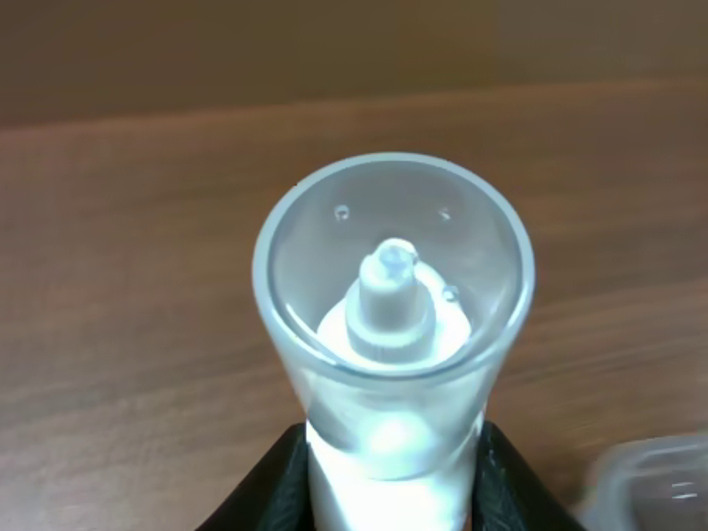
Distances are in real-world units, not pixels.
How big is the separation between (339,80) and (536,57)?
180 millimetres

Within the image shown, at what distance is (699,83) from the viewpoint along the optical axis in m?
0.47

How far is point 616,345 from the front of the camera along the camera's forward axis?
307 millimetres

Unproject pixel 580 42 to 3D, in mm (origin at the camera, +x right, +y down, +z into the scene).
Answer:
(204, -201, 440)

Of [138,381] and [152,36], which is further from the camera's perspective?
[152,36]

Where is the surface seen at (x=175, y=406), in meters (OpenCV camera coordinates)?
(-0.098, 0.079, 0.290)

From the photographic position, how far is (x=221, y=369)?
303 millimetres

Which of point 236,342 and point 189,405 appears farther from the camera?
point 236,342

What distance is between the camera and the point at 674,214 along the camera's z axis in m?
0.37

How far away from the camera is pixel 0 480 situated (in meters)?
0.27

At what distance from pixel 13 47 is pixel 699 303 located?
0.51 meters

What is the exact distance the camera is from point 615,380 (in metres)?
0.29

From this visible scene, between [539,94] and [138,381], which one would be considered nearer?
[138,381]

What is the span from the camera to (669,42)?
1.485 feet

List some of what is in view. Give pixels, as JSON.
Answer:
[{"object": "clear spray bottle", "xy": [396, 338]}]

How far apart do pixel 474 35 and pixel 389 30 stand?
2.91 inches

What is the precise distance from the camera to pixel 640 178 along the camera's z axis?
393 millimetres

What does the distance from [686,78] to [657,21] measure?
7.9cm
